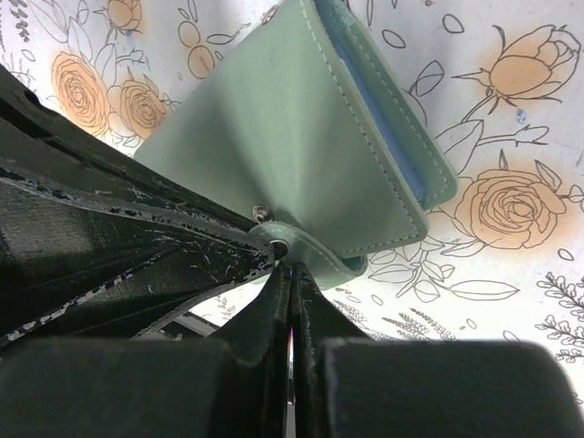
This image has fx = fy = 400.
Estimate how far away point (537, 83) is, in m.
0.10
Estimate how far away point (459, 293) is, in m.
0.14
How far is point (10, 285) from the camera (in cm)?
9.6
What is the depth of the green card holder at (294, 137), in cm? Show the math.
True size ≈ 8.1 cm
Edges: (221, 63), (408, 244)
Size in pixels = √((408 - 221)² + (244 - 63)²) = 260 px
Distance from the camera = focal length · true size / size in pixels = 400 · 8.1 / 260 = 12.5 cm
